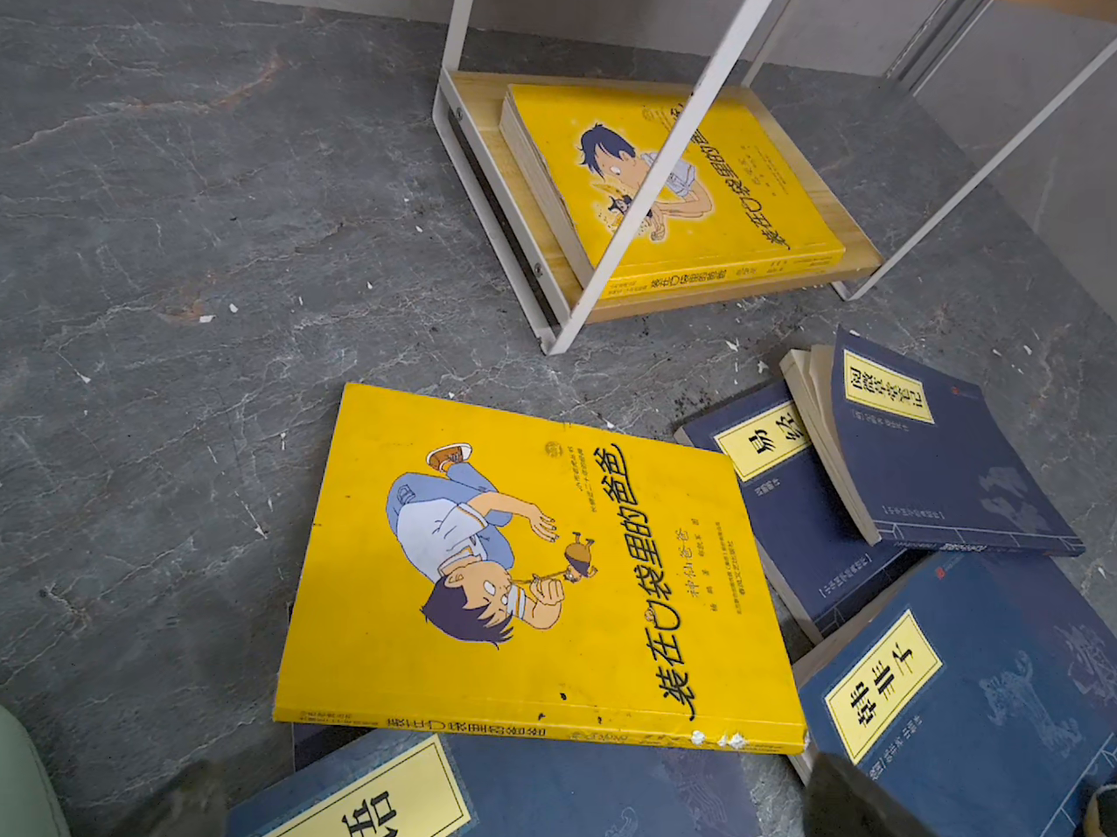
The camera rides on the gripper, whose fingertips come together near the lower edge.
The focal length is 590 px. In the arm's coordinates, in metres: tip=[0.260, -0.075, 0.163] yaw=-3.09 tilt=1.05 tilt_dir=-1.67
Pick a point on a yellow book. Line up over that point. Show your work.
Yellow book: pixel (532, 590)
Where the gripper would land: (414, 835)
Gap right in the picture ≈ 0.042 m
Gap up in the picture ≈ 0.084 m
Picture right, in the arm's axes = (cos(yaw), sin(yaw)) = (cos(-3.09), sin(-3.09)) = (-0.999, -0.052)
Picture up, in the arm's axes = (-sin(yaw), cos(yaw)) = (0.052, -0.999)
Move = gap right · picture right + gap up · picture up = 0.042 · (-0.999, -0.052) + 0.084 · (0.052, -0.999) = (-0.038, -0.086) m
New position = tip + move = (0.260, -0.075) + (-0.038, -0.086) = (0.222, -0.161) m
Length of the move = √((-0.038)² + (-0.086)²) = 0.094 m
Already lined up (within 0.02 m)? 0.094 ≥ 0.02, so no
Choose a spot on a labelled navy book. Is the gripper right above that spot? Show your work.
Labelled navy book: pixel (923, 463)
Where the gripper would land: (414, 835)
Gap right in the picture ≈ 0.302 m
Gap up in the picture ≈ 0.188 m
Picture right, in the arm's axes = (cos(yaw), sin(yaw)) = (cos(-3.09), sin(-3.09)) = (-0.999, -0.052)
Picture up, in the arm's axes = (-sin(yaw), cos(yaw)) = (0.052, -0.999)
Move = gap right · picture right + gap up · picture up = 0.302 · (-0.999, -0.052) + 0.188 · (0.052, -0.999) = (-0.292, -0.204) m
New position = tip + move = (0.260, -0.075) + (-0.292, -0.204) = (-0.032, -0.279) m
Length of the move = √((-0.292)² + (-0.204)²) = 0.356 m
Lined up (within 0.02 m)? 0.356 ≥ 0.02, so no
